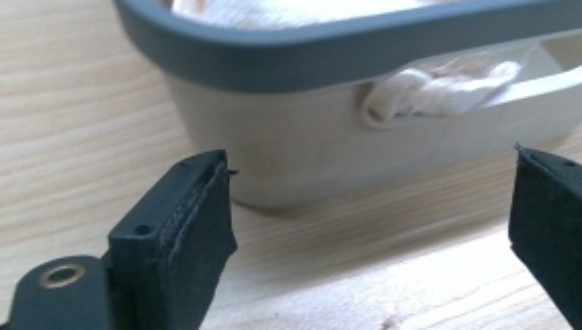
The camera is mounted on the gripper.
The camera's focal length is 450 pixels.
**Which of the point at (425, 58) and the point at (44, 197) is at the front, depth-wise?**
The point at (425, 58).

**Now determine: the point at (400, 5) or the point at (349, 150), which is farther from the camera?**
The point at (349, 150).

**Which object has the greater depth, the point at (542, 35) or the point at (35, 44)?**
The point at (35, 44).

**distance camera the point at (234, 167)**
Approximately 0.149 m.

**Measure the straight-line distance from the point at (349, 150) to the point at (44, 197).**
Approximately 0.117 m.

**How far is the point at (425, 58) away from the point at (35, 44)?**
Approximately 0.194 m.

